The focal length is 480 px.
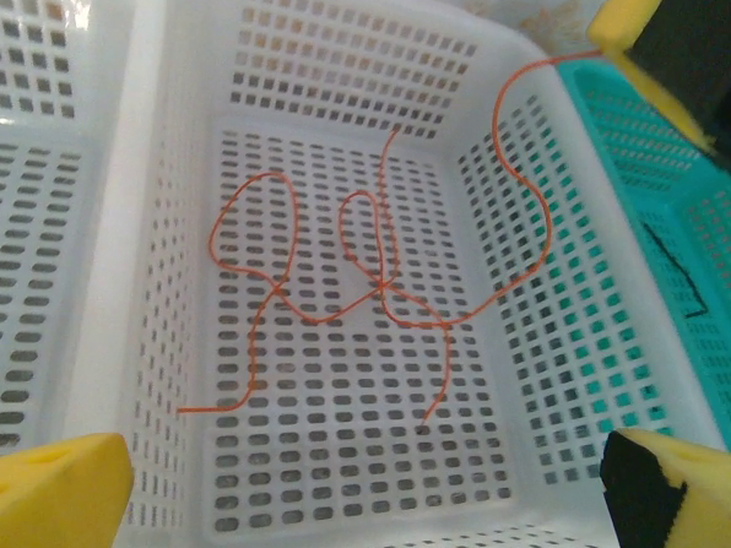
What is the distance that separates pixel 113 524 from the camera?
89 millimetres

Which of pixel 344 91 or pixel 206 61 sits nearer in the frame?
pixel 206 61

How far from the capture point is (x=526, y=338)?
12.19 inches

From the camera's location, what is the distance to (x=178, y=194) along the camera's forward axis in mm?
232

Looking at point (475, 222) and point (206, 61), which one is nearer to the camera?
point (206, 61)

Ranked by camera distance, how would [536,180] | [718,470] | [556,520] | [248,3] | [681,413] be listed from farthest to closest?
[536,180], [248,3], [556,520], [681,413], [718,470]

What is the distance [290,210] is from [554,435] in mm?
215

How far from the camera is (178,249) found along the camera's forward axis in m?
0.226

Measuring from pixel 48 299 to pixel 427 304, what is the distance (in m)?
0.219

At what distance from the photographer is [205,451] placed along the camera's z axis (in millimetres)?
232

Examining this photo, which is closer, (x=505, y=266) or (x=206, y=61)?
(x=206, y=61)

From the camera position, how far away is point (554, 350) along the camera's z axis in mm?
292

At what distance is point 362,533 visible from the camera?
23.9 cm

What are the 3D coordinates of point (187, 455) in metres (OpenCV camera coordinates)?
(-0.082, 0.084, 0.219)

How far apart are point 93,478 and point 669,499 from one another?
0.311ft

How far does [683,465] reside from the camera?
0.243 feet

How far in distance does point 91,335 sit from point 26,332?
0.383ft

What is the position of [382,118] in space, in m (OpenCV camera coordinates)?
(0.013, -0.120, 0.371)

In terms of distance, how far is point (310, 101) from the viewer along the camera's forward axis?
34.9 centimetres

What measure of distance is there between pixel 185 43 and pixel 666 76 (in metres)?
0.232

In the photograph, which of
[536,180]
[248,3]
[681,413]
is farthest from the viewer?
[536,180]

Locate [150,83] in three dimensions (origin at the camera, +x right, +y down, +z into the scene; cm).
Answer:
(-8.9, -7.9, 19.8)

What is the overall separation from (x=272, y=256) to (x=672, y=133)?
1.230ft
